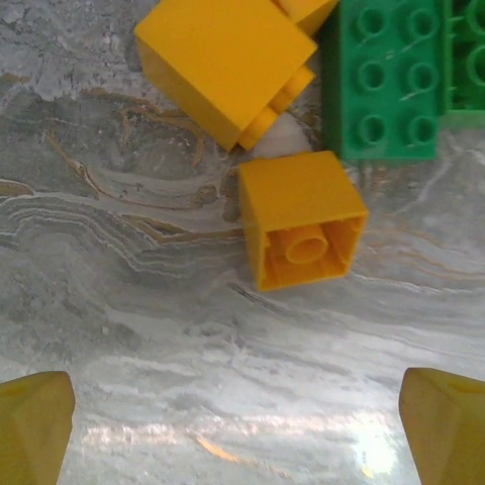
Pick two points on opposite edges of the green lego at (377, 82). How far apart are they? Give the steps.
Physical span: about 3.6 cm
Opposite edges: (322, 82), (439, 82)
Span in the image = 439 - 322 = 117 px
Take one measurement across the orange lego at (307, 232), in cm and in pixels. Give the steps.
Physical span: about 4.1 cm
Opposite edges: (296, 155), (315, 280)
Span in the image = sqrt((315 - 296)^2 + (280 - 155)^2) = 126 px
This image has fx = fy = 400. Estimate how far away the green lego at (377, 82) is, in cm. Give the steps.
Distance = focal length * physical span / span in the image = 400 * 3.6 / 117 = 12.3 cm
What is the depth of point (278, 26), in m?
0.106
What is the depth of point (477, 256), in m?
0.150
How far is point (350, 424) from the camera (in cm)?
14.6
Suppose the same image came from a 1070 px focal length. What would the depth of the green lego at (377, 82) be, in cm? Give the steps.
Distance = focal length * physical span / span in the image = 1070 * 3.6 / 117 = 32.9 cm
